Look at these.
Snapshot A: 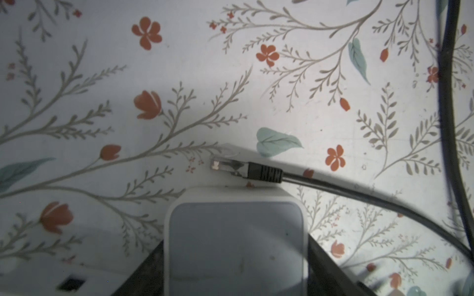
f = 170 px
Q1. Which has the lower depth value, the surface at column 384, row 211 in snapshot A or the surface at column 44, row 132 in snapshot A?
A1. surface at column 44, row 132 in snapshot A

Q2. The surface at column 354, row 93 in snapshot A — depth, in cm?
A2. 12.1

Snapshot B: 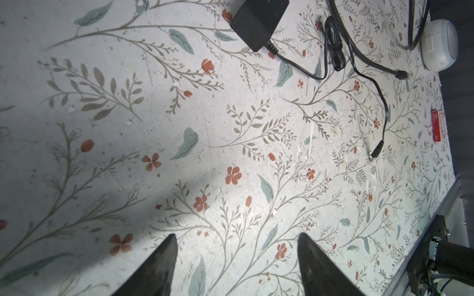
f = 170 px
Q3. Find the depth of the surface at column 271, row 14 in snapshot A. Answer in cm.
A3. 11.1

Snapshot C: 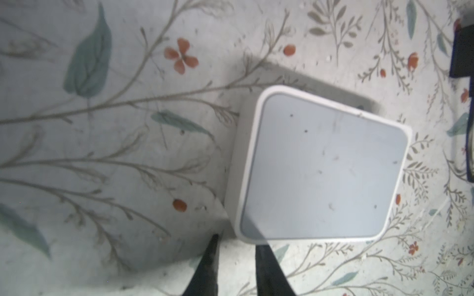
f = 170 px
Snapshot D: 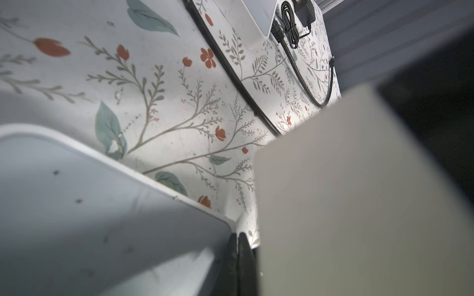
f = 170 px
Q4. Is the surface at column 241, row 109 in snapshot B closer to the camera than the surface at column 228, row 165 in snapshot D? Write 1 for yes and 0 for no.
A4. 0

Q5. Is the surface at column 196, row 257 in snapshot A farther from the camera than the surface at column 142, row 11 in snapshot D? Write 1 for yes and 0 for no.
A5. 0

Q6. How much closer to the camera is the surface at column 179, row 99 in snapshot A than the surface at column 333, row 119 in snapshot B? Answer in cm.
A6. 12.6

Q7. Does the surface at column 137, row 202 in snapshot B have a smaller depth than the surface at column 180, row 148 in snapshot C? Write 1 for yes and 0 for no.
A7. 0

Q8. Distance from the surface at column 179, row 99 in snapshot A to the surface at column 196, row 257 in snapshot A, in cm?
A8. 8.0

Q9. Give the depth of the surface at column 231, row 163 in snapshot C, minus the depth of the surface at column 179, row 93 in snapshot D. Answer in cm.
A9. -2.1

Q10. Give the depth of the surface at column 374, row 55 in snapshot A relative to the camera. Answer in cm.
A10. 12.4

